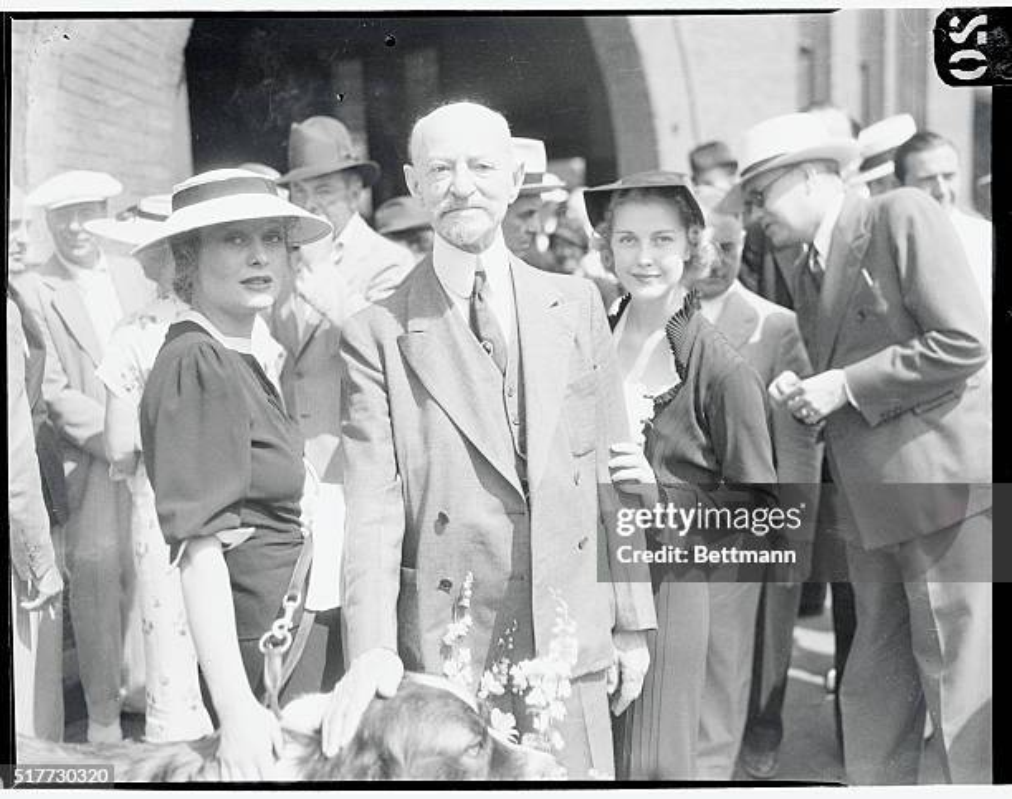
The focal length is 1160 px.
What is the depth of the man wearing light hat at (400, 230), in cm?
374.0
